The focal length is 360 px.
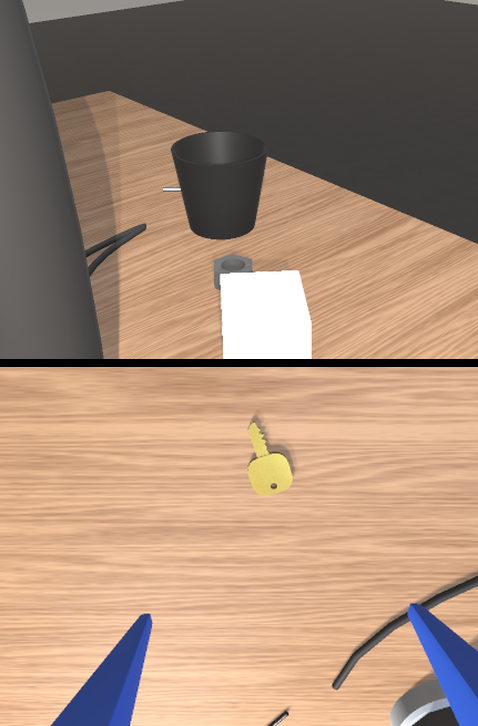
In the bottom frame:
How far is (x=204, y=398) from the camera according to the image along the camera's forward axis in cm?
18.9

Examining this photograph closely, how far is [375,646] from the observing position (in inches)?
11.25

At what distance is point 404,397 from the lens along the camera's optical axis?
7.34 inches

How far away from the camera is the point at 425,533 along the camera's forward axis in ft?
0.758

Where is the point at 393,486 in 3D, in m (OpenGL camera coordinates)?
(0.095, 0.037, -0.214)

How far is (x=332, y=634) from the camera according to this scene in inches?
11.02

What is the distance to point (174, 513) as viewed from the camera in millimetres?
227

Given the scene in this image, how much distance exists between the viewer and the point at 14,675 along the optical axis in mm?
309

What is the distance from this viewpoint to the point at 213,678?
308 millimetres

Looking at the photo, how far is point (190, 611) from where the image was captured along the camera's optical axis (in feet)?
0.885
